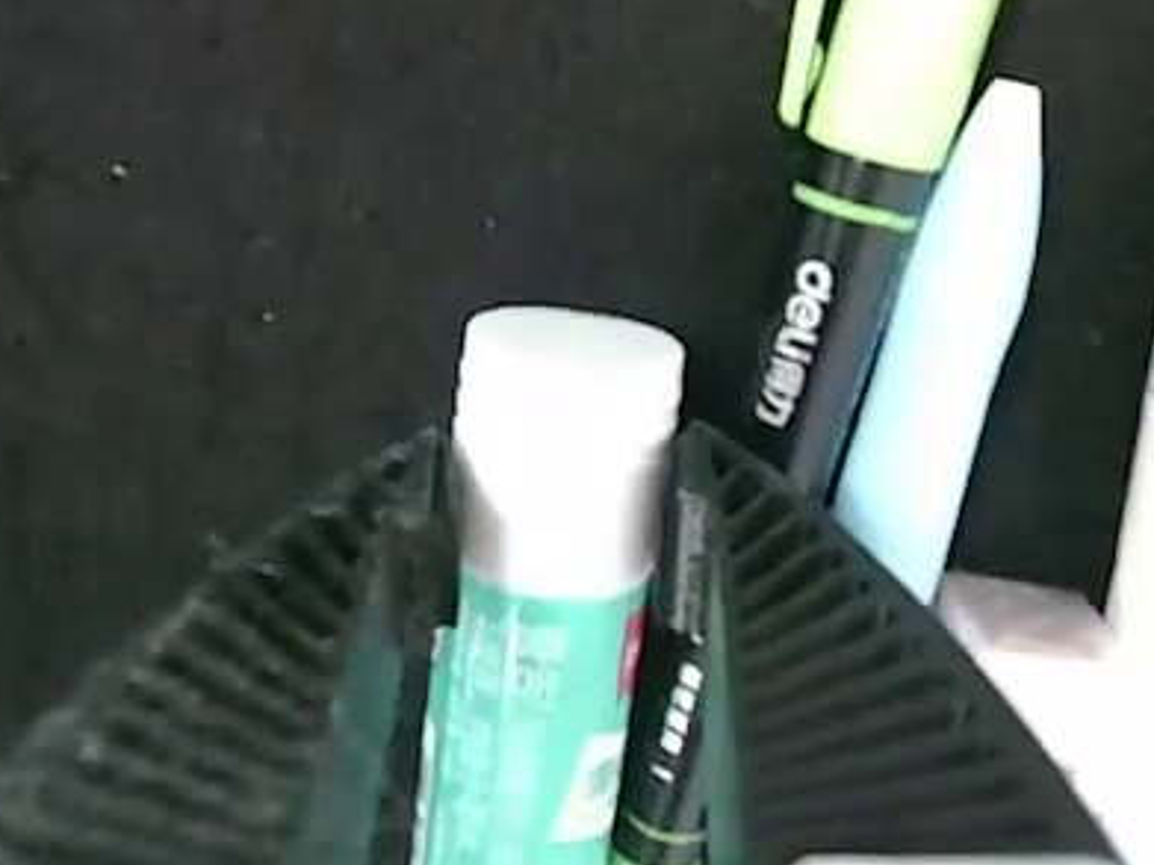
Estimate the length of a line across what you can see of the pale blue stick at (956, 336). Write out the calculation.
True size ~ 1.1 cm
Opposite edges: (894, 318), (1004, 351)
Size in the image = sqrt((1004 - 894)**2 + (351 - 318)**2) = 115 px
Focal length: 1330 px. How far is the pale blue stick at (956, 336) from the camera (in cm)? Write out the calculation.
Depth = focal length * true size / size in the image = 1330 * 1.1 / 115 = 12.7 cm
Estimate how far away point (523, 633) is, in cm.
12.5
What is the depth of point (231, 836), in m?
0.087
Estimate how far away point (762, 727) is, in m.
0.095
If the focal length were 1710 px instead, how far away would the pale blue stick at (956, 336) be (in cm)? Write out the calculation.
Depth = focal length * true size / size in the image = 1710 * 1.1 / 115 = 16.4 cm
